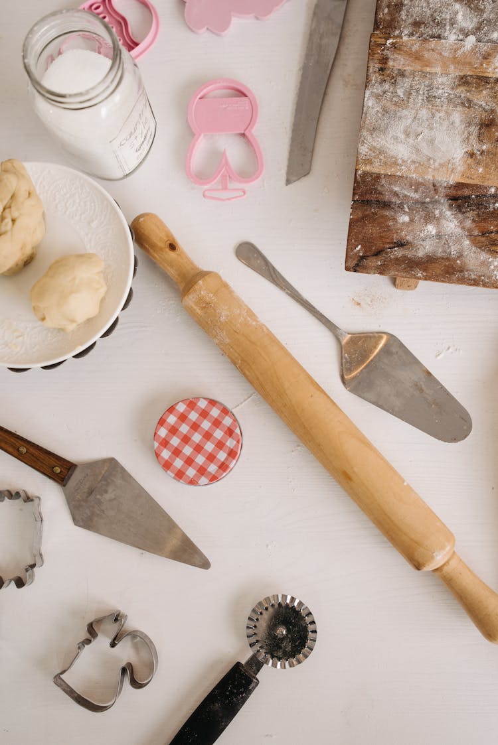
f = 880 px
The glass mason jar is how far from the camera? No need to be exact. Write numbers in words.
twenty-four inches
Kindly provide the distance between the red gingham checkered lid @ (198, 441) and the pink flower cookie cutter @ (226, 125). No need to be exact. Write numbers in words.
ten inches
What's the z-distance of the pink flower cookie cutter @ (226, 125) from the camera? No need to be exact. Write numbers in words.
twenty-eight inches
Depth of the ball of dough @ (69, 291) from the viewer? No need to be exact. Write numbers in words.
twenty-four inches
How far from the camera would you say the metal pie server @ (381, 369) is? No need to be exact. Write numbers in words.
twenty-seven inches
